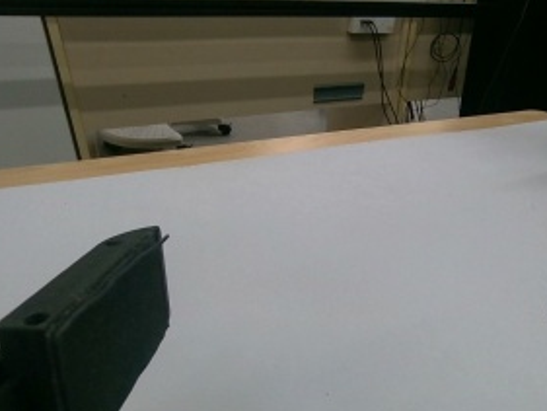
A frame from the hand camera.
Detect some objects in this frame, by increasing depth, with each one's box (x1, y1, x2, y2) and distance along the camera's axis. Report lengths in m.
- white power outlet box: [348, 18, 395, 35]; 1.469 m
- white chair: [97, 119, 232, 152]; 1.876 m

